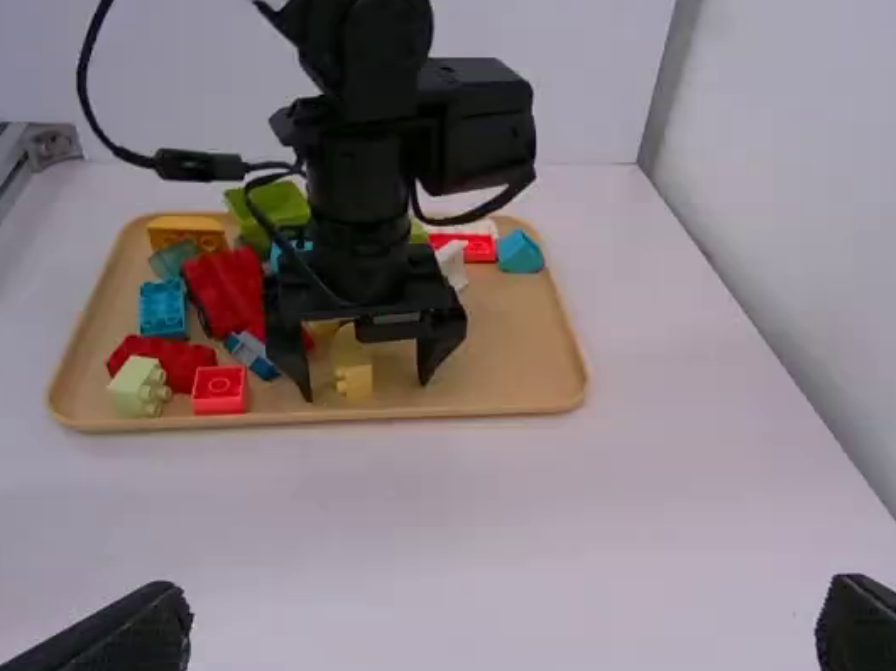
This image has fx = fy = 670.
teleop check: sideways distance from claw to the yellow block at [354, 381]? No need to be exact. Don't use digits.
=> Left by eleven centimetres
In the direction the fingers point, how far is the yellow block at [354, 381] ahead of the jaws? No need to be exact. Don't use digits.
=> Thirty-five centimetres
